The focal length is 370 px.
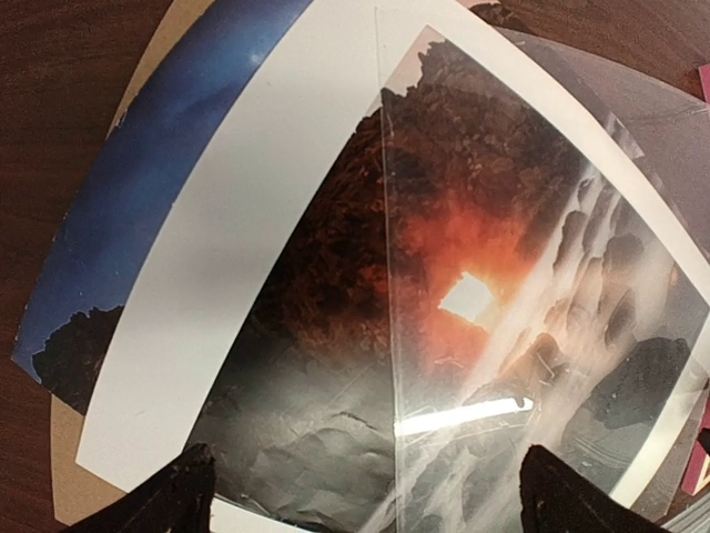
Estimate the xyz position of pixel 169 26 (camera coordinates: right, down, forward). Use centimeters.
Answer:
(-9.0, -11.7, 13.0)

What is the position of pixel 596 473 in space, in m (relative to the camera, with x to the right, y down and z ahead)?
(0.171, 0.144, 0.212)

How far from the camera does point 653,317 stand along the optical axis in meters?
0.206

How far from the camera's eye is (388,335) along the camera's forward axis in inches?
6.55

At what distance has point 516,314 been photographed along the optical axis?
0.180 meters

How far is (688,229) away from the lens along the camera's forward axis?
0.209 metres

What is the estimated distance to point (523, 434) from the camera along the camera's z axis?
7.50 inches

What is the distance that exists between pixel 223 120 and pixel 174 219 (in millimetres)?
46

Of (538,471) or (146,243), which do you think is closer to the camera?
(538,471)

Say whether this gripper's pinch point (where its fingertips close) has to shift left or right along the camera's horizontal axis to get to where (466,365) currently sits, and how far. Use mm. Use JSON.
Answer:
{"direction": "right", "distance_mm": 50}

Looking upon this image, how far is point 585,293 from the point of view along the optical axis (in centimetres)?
18.9

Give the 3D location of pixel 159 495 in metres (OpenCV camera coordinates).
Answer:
(-0.045, 0.048, 0.064)

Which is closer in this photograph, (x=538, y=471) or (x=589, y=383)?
(x=538, y=471)

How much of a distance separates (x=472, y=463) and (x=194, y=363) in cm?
15.4

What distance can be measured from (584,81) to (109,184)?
26.0 cm

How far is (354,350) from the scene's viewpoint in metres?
0.164

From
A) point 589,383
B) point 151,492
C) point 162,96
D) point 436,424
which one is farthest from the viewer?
point 589,383

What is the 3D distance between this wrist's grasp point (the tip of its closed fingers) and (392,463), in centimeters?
9.2

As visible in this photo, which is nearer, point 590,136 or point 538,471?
point 538,471

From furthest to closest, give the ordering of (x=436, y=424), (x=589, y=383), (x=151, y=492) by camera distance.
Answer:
1. (x=589, y=383)
2. (x=436, y=424)
3. (x=151, y=492)

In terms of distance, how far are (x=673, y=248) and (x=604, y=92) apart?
0.121 m

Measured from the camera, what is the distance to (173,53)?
13.2 cm

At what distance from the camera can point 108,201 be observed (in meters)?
0.134

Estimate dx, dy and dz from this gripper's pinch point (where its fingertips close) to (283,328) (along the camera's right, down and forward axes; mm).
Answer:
(-36, -32, 63)

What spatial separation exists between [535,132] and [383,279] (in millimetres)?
112

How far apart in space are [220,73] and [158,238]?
0.076m

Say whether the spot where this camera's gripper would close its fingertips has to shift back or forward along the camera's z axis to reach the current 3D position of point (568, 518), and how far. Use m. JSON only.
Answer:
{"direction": "back", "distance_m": 0.029}
